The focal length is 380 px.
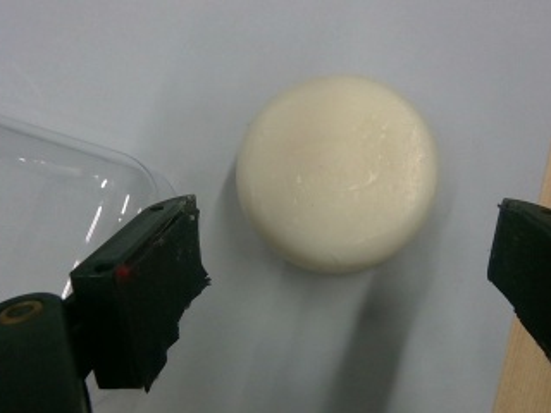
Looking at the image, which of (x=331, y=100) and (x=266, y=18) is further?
(x=266, y=18)

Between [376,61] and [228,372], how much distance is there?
13.8 centimetres

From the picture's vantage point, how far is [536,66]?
14.6 cm

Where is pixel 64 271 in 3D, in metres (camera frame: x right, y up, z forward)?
(-0.083, -0.025, 0.155)

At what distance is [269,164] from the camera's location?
11.5 centimetres

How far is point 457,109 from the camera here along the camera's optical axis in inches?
5.79

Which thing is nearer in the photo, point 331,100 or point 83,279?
point 83,279

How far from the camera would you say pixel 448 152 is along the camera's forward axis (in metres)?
0.144

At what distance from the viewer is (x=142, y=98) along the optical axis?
164 millimetres

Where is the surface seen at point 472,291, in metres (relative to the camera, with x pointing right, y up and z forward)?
(0.074, -0.032, 0.134)

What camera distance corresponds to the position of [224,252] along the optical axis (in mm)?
148

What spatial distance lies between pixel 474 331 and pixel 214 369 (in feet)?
0.320

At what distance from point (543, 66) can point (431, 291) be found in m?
0.106

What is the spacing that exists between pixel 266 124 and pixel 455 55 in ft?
0.307

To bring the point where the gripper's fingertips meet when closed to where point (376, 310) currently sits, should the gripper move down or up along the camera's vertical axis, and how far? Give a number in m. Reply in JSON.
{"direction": "down", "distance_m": 0.032}

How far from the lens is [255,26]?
0.164m

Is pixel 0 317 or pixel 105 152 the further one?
pixel 105 152

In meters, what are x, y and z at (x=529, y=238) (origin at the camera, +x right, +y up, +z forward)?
(0.055, -0.007, 0.076)

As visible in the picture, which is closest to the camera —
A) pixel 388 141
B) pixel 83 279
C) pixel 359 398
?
pixel 83 279

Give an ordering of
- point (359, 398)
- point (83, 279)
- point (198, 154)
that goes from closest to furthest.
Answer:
point (83, 279)
point (359, 398)
point (198, 154)

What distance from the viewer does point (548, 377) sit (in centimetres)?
14.3

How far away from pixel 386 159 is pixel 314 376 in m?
0.083

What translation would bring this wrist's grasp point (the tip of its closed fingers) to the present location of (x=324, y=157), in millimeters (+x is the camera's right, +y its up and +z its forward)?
(-6, 22, 1)

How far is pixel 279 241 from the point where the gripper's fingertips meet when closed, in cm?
1.9

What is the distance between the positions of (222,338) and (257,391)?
0.023 meters

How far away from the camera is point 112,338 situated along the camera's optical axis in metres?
0.068

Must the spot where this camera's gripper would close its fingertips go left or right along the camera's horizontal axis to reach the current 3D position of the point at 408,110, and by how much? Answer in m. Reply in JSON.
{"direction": "right", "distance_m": 0.021}
